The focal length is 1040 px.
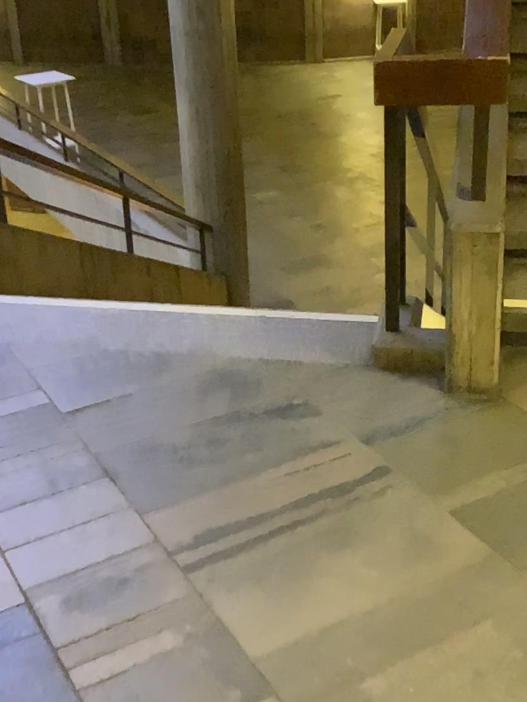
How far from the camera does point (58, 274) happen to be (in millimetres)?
4133

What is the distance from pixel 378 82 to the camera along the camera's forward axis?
2598 millimetres

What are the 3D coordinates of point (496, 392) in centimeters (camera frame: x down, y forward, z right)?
(11, 284, 64)

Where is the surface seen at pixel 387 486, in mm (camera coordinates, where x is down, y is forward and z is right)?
(320, 2490, 295)

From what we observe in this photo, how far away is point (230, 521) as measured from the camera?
2399mm

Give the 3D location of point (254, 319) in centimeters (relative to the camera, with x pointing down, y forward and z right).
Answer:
(-10, 335, -3)

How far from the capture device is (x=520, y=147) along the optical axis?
3637 millimetres

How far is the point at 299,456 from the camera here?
262cm

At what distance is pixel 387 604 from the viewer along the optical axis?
2.12 meters

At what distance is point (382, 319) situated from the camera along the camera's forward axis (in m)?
3.09

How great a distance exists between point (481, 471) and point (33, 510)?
1.06 metres

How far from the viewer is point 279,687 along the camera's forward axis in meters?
1.94

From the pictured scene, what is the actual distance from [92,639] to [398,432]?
3.21ft

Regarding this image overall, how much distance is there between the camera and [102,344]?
324cm
